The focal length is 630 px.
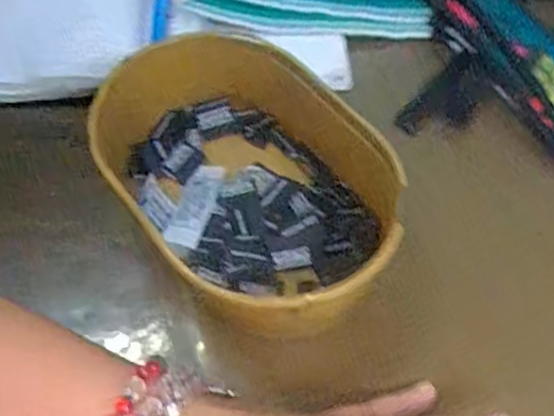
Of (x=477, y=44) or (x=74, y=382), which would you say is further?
(x=477, y=44)

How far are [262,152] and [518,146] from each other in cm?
16.5

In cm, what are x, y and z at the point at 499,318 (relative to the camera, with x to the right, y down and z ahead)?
(13.6, 6.8, 37.7)

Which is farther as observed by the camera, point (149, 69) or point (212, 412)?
point (149, 69)

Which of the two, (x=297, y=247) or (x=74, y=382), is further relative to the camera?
(x=297, y=247)

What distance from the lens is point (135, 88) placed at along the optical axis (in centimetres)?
40.0

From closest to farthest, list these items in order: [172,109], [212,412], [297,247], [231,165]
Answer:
[212,412]
[297,247]
[231,165]
[172,109]

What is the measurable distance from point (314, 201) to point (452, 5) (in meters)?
0.193

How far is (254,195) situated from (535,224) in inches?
6.91

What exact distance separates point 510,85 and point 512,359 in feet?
0.590

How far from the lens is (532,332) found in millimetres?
371

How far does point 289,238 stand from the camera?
0.359 meters

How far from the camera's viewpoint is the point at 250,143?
0.401 meters

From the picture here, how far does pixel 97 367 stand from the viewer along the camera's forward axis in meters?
0.280

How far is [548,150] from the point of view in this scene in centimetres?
39.6

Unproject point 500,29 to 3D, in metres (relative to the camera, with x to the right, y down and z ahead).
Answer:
(0.155, -0.124, 0.429)

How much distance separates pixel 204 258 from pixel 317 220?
0.067 meters

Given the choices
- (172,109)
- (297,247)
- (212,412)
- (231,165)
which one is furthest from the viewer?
(172,109)

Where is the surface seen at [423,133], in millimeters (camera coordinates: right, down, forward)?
(96, -49, 409)

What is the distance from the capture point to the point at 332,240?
0.350 m

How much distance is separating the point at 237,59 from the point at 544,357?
256 millimetres

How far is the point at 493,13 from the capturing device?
43.7 cm

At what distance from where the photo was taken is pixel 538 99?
40.8cm
